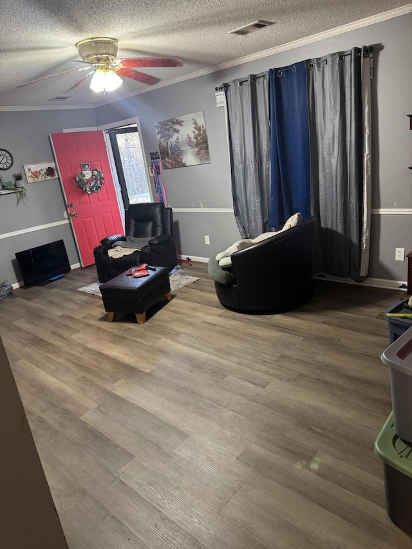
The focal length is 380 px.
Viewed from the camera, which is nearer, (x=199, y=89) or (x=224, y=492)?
(x=224, y=492)

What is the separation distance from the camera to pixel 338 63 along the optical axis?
11.0 ft

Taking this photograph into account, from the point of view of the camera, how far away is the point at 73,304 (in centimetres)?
448

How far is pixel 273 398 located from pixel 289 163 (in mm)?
2533

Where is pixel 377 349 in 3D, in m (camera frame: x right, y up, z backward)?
(1.25, -0.55, -2.74)

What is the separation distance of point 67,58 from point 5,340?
2.65m

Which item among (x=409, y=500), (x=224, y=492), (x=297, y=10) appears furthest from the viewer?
(x=297, y=10)

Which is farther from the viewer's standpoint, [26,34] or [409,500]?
[26,34]

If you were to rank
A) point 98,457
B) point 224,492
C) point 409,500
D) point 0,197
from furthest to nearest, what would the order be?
point 0,197
point 98,457
point 224,492
point 409,500

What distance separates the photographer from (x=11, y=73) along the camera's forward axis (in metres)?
3.41

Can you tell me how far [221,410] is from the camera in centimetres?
236

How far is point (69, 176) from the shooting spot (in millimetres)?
5672

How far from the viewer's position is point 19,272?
17.6 feet

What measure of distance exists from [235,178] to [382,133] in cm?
165

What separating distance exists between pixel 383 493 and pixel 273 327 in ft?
5.52

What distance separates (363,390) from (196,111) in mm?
3764

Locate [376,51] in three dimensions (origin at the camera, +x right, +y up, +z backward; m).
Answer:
(1.45, 1.89, -3.21)

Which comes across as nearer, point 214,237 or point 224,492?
point 224,492

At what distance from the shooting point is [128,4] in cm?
222

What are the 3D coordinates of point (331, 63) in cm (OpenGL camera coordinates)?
(113, 190, -339)

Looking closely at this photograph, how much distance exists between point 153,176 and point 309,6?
10.7ft

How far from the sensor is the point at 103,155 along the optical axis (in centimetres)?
606

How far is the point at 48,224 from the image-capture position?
5637mm
